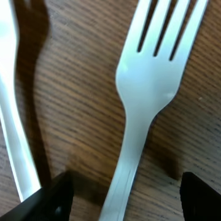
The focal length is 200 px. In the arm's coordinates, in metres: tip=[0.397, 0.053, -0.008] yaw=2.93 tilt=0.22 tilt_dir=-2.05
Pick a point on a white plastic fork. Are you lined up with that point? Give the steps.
White plastic fork: at (146, 80)
Where the gripper would land: (126, 176)
Offset right in the image ≈ 0.009 m
Offset up in the image ≈ 0.048 m
Image right, in the arm's axes = (cos(yaw), sin(yaw)) = (cos(2.93), sin(2.93)) = (-0.978, 0.210)
Image up, in the arm's axes = (-sin(yaw), cos(yaw)) = (-0.210, -0.978)
Move = offset right × image right + offset up × image up = 0.009 × (-0.978, 0.210) + 0.048 × (-0.210, -0.978) = (-0.019, -0.045) m
New position = tip + move = (0.397, 0.053) + (-0.019, -0.045) = (0.378, 0.008) m
Distance to move = √((-0.019)² + (-0.045)²) = 0.049 m
Lined up (within 0.02 m)? 0.049 ≥ 0.02, so no
